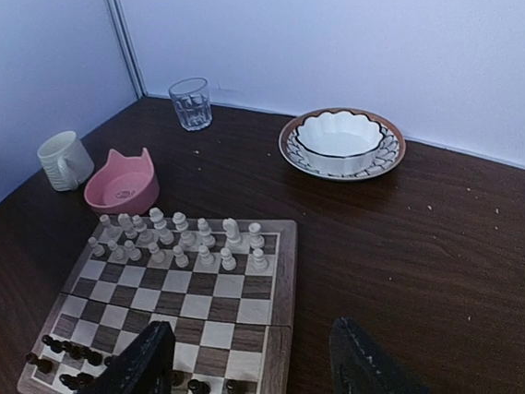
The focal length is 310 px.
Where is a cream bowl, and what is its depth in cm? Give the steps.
Pixel: (340, 142)
Opposite edges: (296, 139), (380, 144)
Apparent span = sqrt((380 - 296)^2 + (144 - 139)^2) = 84 px
True span: about 13.3 cm
Distance from the camera = focal length * true span / apparent span = 310 * 13.3 / 84 = 49.1 cm
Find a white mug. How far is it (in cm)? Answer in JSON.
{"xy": [67, 163], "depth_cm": 51.8}
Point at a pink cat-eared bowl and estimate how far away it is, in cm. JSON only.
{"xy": [125, 186], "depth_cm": 51.8}
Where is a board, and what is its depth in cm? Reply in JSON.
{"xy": [231, 317], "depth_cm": 29.0}
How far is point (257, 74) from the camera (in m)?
0.657
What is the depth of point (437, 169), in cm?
44.8
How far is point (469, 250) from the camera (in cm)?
32.0
